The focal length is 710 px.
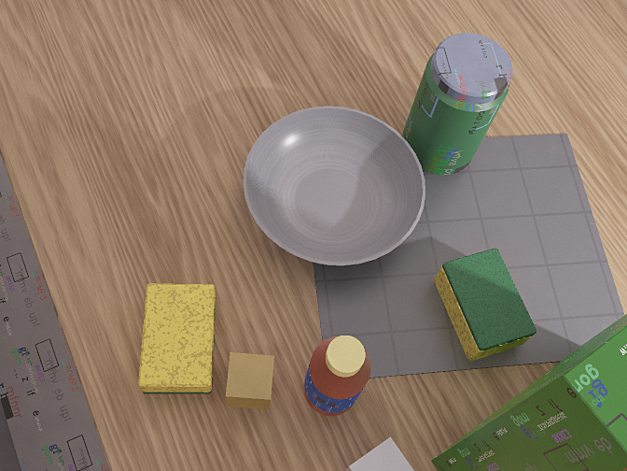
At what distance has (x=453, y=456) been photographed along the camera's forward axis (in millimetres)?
574

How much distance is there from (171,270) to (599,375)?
0.432m

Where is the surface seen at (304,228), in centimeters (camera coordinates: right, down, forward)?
(-0.9, -0.7, 71.7)

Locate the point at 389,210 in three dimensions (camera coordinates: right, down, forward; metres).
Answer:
(0.078, -0.025, 0.727)

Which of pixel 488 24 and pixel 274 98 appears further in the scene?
pixel 488 24

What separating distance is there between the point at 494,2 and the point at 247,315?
510 millimetres

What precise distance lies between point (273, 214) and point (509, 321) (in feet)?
0.817

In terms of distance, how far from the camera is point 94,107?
76.7 cm

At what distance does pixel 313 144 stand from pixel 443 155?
5.35 inches

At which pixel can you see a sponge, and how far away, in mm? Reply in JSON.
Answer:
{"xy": [483, 304], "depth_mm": 658}

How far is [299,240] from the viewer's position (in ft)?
2.308

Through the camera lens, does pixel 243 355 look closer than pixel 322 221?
Yes

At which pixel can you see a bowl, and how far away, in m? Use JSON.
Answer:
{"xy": [334, 185], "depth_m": 0.742}

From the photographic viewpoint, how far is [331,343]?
1.822 ft

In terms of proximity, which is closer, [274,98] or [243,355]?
[243,355]

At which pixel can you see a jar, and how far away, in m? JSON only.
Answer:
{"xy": [457, 101], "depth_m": 0.654}

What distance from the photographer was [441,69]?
0.649 metres

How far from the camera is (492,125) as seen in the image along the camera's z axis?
0.802 metres

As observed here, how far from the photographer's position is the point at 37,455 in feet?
4.104

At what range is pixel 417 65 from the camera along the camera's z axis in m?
0.831
